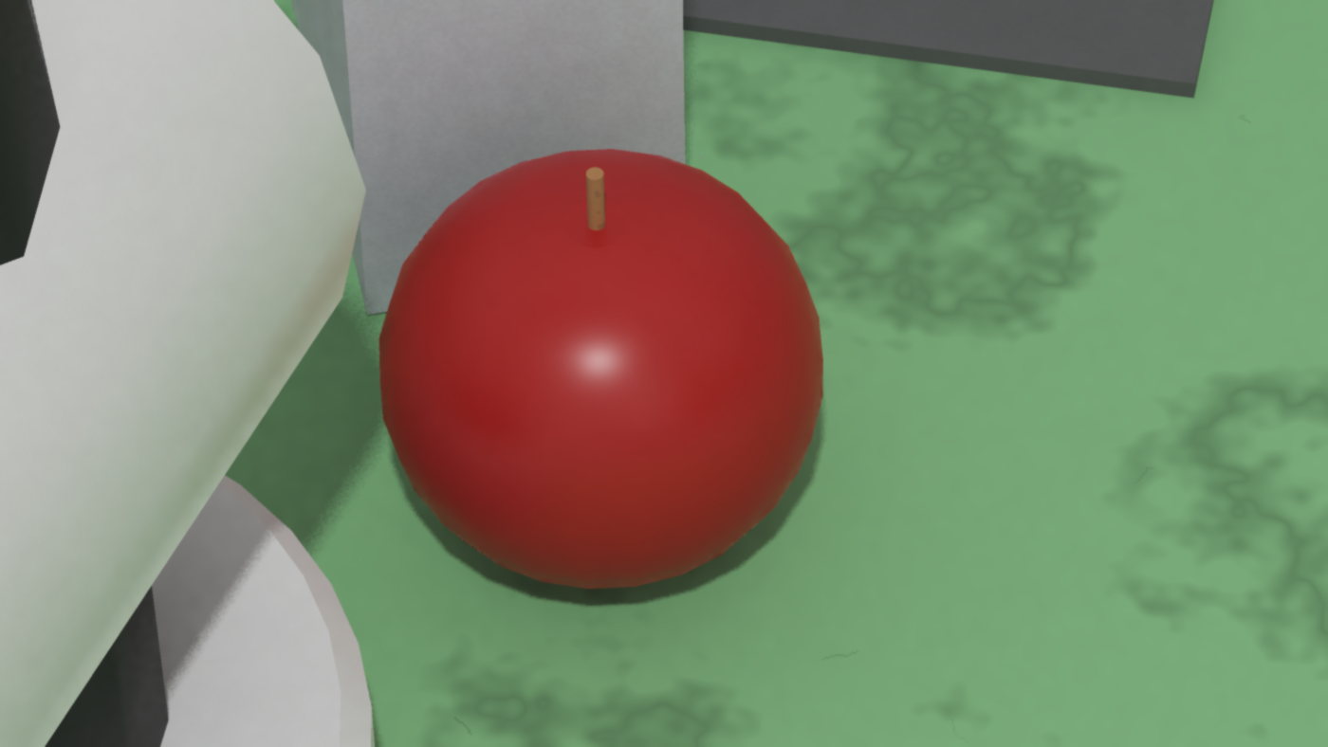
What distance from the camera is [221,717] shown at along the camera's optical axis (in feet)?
2.465

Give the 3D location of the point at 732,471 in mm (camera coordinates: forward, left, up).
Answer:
(780, -10, -14)

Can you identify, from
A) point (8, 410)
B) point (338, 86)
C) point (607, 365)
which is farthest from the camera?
point (338, 86)

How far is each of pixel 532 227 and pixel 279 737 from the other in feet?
0.276

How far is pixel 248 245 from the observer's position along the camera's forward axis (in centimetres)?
69.1

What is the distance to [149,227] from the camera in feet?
2.211

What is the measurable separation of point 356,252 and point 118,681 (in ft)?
0.484

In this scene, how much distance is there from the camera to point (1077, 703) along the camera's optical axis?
0.796m

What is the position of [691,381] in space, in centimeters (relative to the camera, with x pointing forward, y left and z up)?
(77.2, -0.4, -0.1)

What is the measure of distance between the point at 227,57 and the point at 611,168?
0.366 feet

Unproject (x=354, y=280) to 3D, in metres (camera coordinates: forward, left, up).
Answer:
(0.856, 0.048, 0.015)

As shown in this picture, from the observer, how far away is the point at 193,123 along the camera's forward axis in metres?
0.683

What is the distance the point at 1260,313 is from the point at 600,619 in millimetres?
118

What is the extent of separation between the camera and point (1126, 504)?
2.697 ft

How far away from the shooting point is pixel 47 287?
661mm

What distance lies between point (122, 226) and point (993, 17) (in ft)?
0.827

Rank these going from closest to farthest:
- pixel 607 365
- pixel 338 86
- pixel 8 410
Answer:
pixel 8 410 < pixel 607 365 < pixel 338 86

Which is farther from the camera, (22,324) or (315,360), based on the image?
(315,360)

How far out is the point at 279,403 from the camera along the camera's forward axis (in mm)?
838

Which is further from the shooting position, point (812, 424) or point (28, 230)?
point (812, 424)

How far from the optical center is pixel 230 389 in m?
0.691

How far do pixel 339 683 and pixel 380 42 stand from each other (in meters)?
0.106

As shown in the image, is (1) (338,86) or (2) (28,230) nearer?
(2) (28,230)
